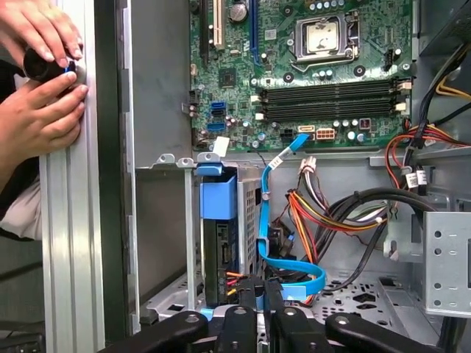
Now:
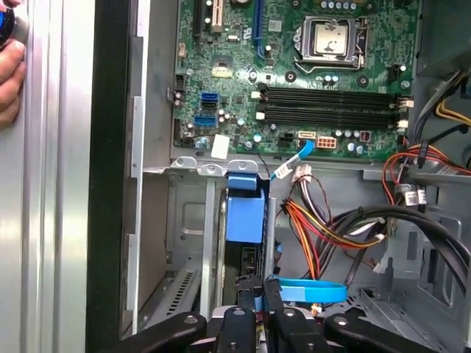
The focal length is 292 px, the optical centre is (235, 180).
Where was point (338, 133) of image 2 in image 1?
[335, 124]
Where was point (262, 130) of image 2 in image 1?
[266, 129]
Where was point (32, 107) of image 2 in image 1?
[90, 131]
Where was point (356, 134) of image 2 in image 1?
[354, 123]
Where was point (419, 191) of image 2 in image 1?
[418, 172]
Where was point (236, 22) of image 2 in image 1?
[236, 38]
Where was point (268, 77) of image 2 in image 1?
[268, 81]
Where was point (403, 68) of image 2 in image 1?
[398, 52]
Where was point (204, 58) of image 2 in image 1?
[212, 73]
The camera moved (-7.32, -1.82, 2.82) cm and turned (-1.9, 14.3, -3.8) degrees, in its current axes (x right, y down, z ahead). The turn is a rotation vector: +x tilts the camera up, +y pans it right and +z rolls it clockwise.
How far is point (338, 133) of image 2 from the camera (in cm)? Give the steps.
In image 1: (335, 124)
Lens distortion: small
Corrected for the turn = (335, 124) rotated by (1.9, -14.3, 3.8) degrees = (263, 121)
Shift in x = 263 - 338 = -75 px
Pixels from centre = 263 - 235 = 28 px
Depth = (focal length · move right - pixels from centre · move ahead) / shift = (292 · (-7.32) - 28 · 2.82) / (-75) = (-2137.44 - 78.96) / (-75) = -2216.4 / (-75) = 29.6 cm
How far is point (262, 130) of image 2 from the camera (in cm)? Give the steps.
In image 1: (266, 129)
Lens distortion: small
Corrected for the turn = (266, 129) rotated by (1.9, -14.3, 3.8) degrees = (196, 118)
Shift in x = 196 - 262 = -66 px
Pixels from centre = 196 - 235 = -39 px
Depth = (focal length · move right - pixels from centre · move ahead) / shift = (292 · (-7.32) - (-39) · 2.82) / (-66) = (-2137.44 - (-109.98)) / (-66) = -2027.46 / (-66) = 30.7 cm
